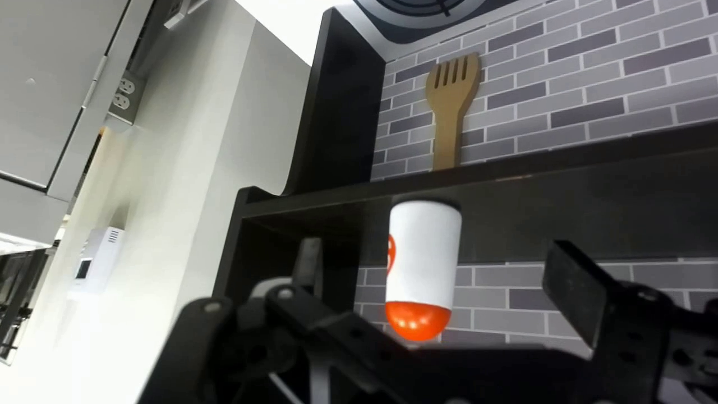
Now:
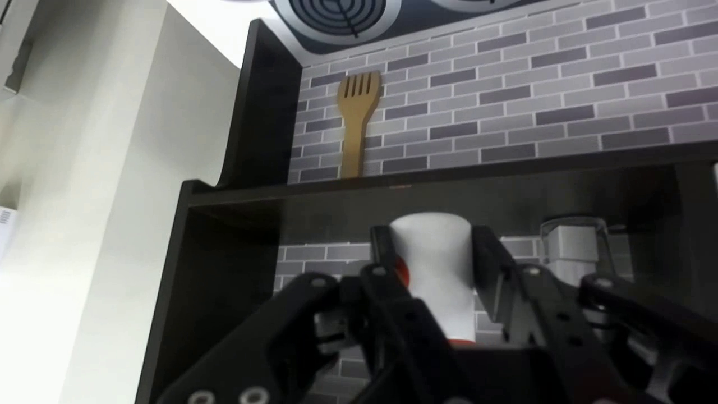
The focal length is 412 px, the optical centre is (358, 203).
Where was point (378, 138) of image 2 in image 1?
[479, 132]
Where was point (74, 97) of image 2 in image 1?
[174, 122]
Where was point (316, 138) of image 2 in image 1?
[401, 139]
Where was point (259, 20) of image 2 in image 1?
[332, 9]
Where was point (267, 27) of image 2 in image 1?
[342, 17]
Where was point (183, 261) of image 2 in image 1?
[234, 285]
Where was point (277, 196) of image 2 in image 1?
[338, 202]
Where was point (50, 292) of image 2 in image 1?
[141, 311]
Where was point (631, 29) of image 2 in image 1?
out of view
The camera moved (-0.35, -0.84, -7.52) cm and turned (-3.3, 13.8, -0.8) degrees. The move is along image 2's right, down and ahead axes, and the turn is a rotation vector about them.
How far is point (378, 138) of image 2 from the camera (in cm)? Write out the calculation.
In image 1: (479, 132)
Lens distortion: small
Without the rotation = (479, 132) rotated by (3.3, -13.8, 0.8) degrees = (378, 112)
Parallax in y = 112 − 138 = -26 px
Pixels from centre = 112 − 203 = -91 px
Depth = (focal length × move down − pixels from centre × move ahead) ÷ parallax = (412 × (-0.84) − (-91) × (-7.52)) ÷ (-26) = (-346.08 − 684.32) ÷ (-26) = -1030.4 ÷ (-26) = 39.6 cm
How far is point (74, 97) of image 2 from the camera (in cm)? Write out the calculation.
In image 1: (174, 122)
Lens distortion: small
Without the rotation = (174, 122) rotated by (3.3, -13.8, 0.8) degrees = (35, 78)
Parallax in x = 35 − 74 = -39 px
Pixels from centre = 35 − 358 = -323 px
Depth = (focal length × move right − pixels from centre × move ahead) ÷ parallax = (412 × (-0.35) − (-323) × (-7.52)) ÷ (-39) = (-144.2 − 2428.96) ÷ (-39) = -2573.16 ÷ (-39) = 66.0 cm
